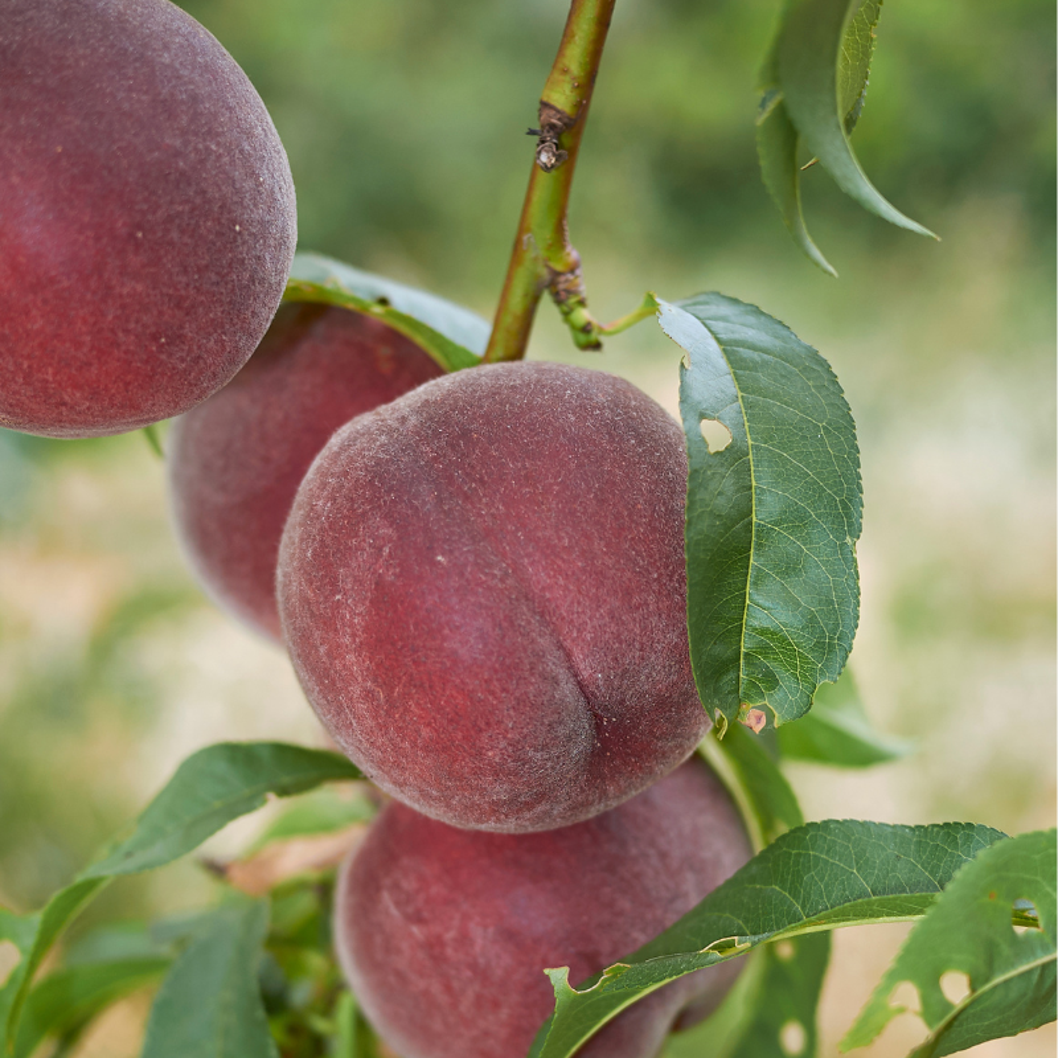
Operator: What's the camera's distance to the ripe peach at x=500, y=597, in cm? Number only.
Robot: 24.3
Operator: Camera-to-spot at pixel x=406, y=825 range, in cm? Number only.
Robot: 31.1
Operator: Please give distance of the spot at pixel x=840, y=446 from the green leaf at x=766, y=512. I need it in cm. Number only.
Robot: 1.8
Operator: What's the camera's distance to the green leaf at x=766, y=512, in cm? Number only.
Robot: 24.0
